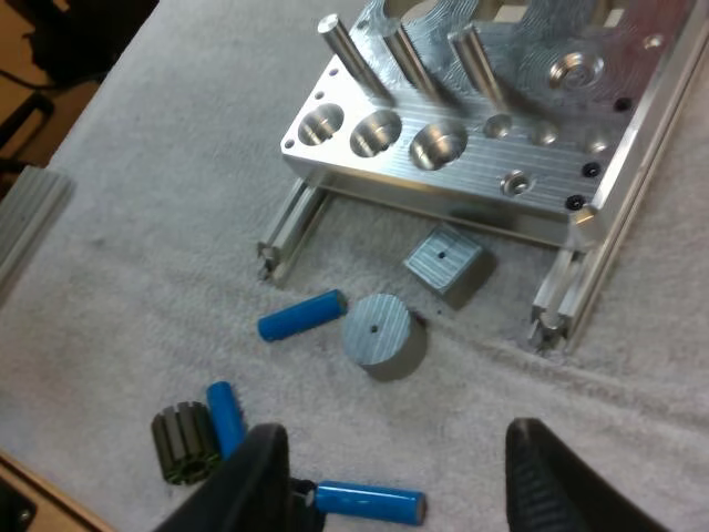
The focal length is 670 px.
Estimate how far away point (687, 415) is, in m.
0.349
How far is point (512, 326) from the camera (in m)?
0.416
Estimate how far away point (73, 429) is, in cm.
54.6
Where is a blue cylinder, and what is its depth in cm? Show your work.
Position in the image: (316, 310)
Opposite edges: (260, 332), (345, 300)
Size in the image = sqrt((345 - 260)^2 + (332 - 300)^2) = 91 px
Real size ≈ 6.7 cm
Distance from the camera = focal length * real size / size in the image = 670 * 6.7 / 91 = 49.3 cm
